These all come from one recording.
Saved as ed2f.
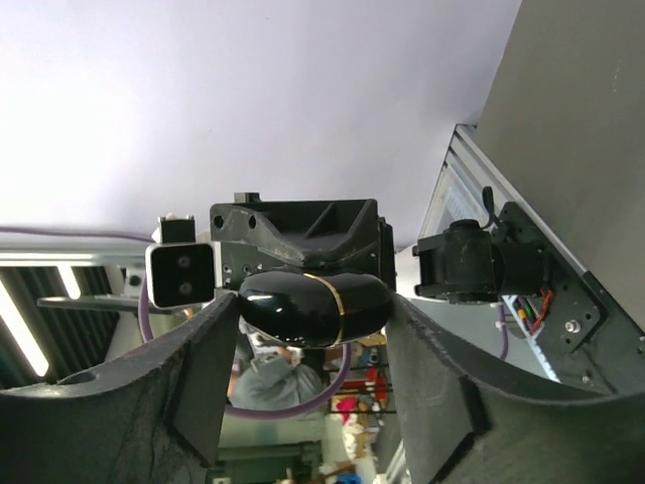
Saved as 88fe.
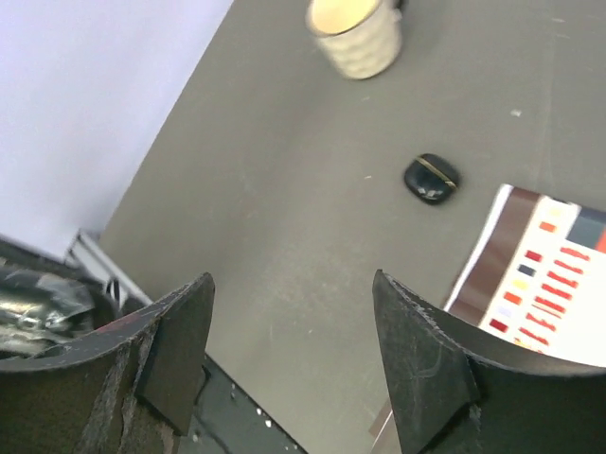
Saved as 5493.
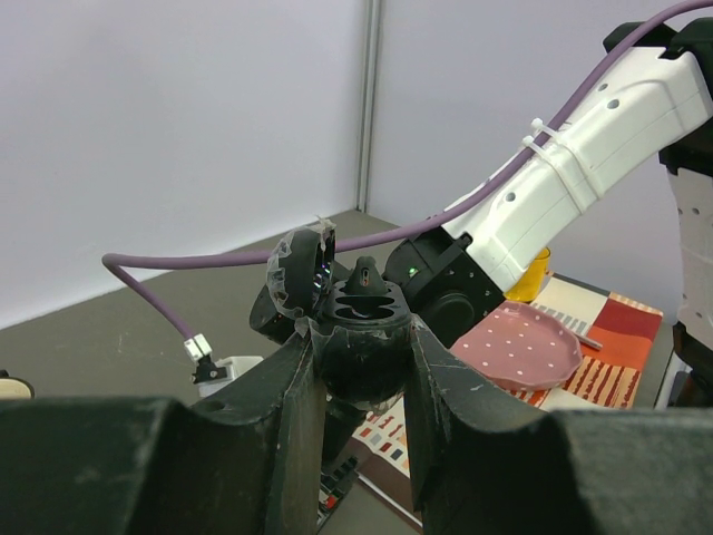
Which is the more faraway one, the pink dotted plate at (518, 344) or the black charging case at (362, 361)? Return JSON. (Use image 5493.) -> {"value": "pink dotted plate"}
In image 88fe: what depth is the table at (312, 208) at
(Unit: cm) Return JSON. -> {"value_cm": 45.0}
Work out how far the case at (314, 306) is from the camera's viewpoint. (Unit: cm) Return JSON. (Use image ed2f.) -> {"value_cm": 12.1}
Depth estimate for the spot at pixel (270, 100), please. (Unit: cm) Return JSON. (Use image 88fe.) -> {"value_cm": 53.7}
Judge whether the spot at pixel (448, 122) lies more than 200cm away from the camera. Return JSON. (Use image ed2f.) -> {"value": false}
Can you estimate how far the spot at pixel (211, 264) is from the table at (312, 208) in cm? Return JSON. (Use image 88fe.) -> {"value_cm": 16.3}
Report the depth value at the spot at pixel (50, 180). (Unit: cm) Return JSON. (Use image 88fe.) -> {"value_cm": 60.1}
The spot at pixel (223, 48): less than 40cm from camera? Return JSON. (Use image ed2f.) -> {"value": false}
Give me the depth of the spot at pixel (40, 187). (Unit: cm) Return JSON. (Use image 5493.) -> {"value_cm": 59.0}
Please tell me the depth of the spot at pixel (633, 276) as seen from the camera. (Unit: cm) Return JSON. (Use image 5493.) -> {"value_cm": 76.7}
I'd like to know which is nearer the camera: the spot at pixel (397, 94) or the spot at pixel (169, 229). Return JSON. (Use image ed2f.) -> {"value": "spot at pixel (169, 229)"}
